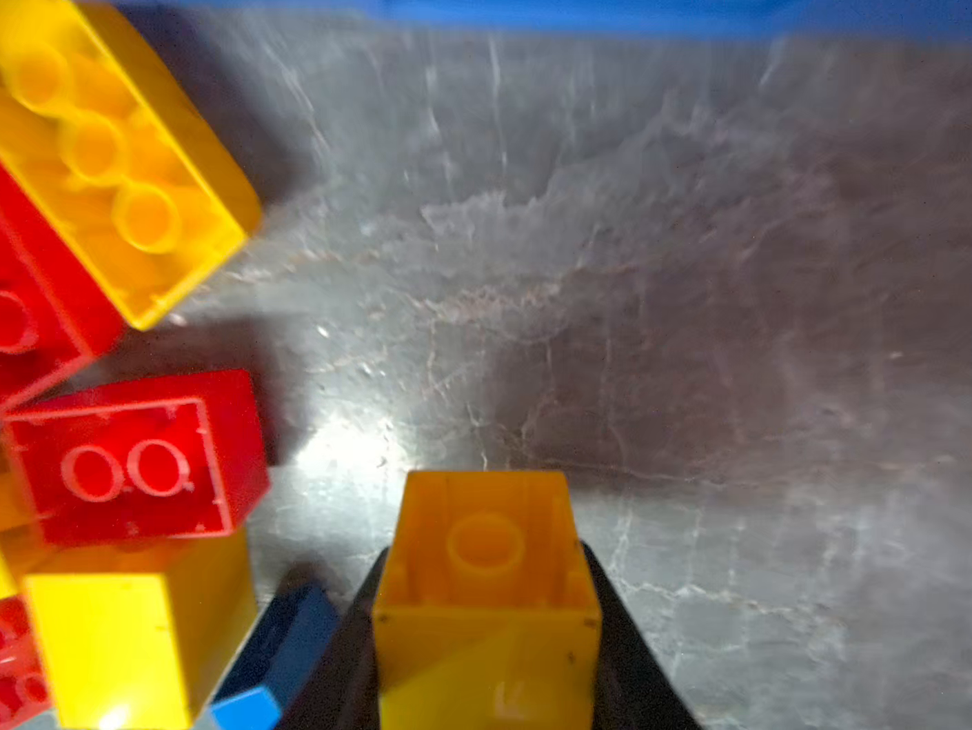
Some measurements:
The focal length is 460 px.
Input: Seen from behind a backlit sign showing this photo, does the yellow brick near (143, 614) appear to the left or right of the yellow lego near (487, 608)?
Output: right
Input: If the blue brick near (299, 620) and the yellow lego near (487, 608) swapped places, would the blue brick near (299, 620) look bigger to the camera afterward?
Output: yes
Input: Camera's view: is leftward or rightward the way to push the yellow lego near (487, 608) so it ends up touching the yellow brick near (143, 614)?
Output: leftward
Input: If the yellow lego near (487, 608) and the blue brick near (299, 620) were towed in a line straight toward the camera, would the yellow lego near (487, 608) be in front?
Output: yes
